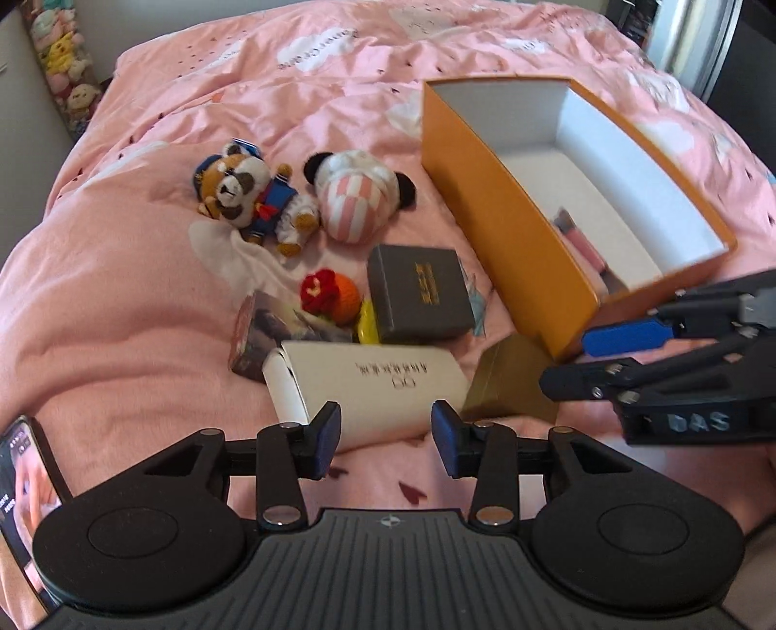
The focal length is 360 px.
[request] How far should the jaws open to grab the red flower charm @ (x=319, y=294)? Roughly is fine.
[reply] 3 cm
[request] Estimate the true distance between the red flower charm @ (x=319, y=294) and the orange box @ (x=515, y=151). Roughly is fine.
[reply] 35 cm
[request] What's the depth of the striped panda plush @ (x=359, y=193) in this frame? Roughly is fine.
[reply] 28 cm
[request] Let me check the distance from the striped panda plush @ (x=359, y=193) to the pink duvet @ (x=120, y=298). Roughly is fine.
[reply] 20 cm
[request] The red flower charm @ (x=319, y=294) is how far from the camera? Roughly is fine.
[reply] 27 cm
